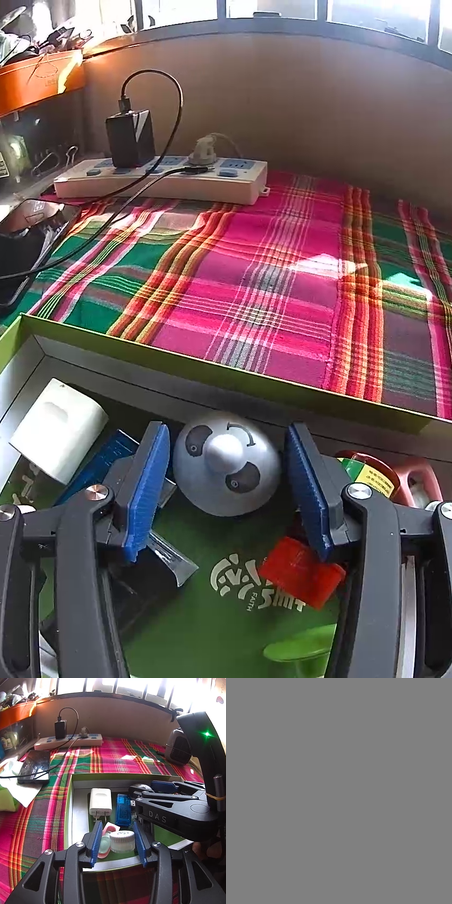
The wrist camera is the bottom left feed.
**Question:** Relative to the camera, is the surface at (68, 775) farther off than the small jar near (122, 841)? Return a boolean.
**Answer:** true

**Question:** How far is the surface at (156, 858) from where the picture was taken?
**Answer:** 6 cm

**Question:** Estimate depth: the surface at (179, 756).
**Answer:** 33 cm

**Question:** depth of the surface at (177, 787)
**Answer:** 15 cm

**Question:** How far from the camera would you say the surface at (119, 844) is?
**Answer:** 10 cm

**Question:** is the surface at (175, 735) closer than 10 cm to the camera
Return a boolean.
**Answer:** false

